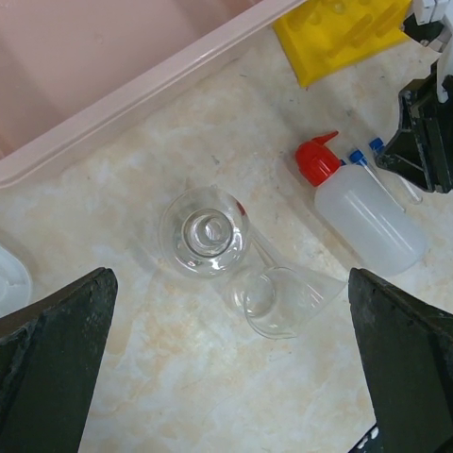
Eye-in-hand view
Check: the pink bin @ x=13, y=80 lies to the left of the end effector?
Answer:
Yes.
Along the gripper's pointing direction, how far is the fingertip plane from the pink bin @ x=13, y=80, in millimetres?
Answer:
245 mm in the pointing direction.
